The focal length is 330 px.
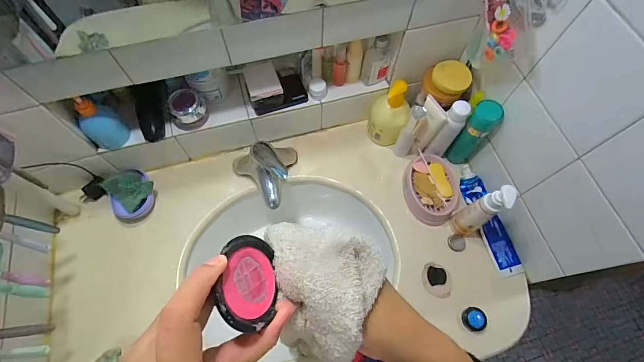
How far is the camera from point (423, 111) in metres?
0.619

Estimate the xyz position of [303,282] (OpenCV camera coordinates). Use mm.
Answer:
(-13, 73, 237)

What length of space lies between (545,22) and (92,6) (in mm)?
1689

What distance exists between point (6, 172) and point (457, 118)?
704 millimetres

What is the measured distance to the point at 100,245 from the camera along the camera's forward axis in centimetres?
64.9

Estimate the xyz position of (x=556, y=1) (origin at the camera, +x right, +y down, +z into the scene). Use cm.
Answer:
(31.3, -24.0, 44.3)

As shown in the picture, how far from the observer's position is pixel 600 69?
416mm

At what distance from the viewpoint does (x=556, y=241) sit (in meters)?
0.564

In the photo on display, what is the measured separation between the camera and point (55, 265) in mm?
630

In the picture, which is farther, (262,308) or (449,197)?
(449,197)

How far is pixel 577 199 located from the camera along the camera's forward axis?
0.502m

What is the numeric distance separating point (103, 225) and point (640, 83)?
86.9 cm

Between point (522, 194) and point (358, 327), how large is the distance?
522mm

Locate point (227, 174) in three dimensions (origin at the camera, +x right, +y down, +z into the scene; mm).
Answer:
(-207, -15, 726)

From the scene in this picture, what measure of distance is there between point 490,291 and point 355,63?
515 mm

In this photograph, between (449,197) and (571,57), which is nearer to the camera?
(571,57)

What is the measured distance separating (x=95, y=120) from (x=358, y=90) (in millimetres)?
504

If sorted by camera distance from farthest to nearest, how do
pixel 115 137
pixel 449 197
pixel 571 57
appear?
pixel 449 197, pixel 115 137, pixel 571 57

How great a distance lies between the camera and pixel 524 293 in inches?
25.11

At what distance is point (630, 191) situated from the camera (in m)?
0.424

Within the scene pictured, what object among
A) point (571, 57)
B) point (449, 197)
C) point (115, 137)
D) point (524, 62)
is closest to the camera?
point (571, 57)

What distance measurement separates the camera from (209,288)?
0.666ft

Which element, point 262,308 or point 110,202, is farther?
point 110,202
